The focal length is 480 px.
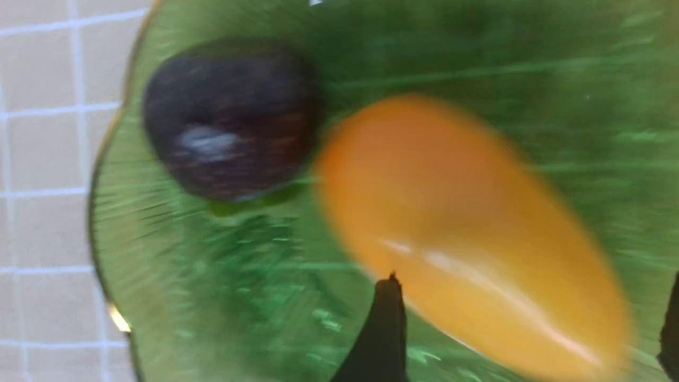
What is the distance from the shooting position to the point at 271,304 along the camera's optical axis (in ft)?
0.753

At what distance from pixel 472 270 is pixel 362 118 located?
0.061 m

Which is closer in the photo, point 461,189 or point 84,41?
point 461,189

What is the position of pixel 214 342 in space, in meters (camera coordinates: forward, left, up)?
(0.234, 0.066, -0.069)

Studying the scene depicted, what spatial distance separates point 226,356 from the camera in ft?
0.769

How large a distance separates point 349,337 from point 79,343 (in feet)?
0.492

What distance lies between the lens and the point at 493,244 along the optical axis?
0.487 feet

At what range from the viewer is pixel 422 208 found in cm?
15.2

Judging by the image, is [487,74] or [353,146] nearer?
[353,146]

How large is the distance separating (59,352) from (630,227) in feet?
0.939

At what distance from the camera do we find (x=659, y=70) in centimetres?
16.7

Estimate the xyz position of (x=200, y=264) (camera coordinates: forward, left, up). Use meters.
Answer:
(0.228, 0.071, -0.031)

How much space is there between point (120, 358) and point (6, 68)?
0.162 meters

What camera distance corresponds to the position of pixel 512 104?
7.63 inches

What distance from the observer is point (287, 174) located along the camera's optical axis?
0.182 meters

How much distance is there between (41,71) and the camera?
244mm

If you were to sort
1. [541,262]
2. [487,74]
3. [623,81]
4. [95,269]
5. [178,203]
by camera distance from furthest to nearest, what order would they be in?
1. [95,269]
2. [178,203]
3. [487,74]
4. [623,81]
5. [541,262]

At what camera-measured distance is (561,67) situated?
18.3cm

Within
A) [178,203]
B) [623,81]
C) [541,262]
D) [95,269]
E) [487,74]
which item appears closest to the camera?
[541,262]

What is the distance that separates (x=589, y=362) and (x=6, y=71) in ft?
0.965

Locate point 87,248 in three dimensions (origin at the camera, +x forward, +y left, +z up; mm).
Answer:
(251, 136, -25)

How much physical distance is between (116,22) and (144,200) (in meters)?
0.088
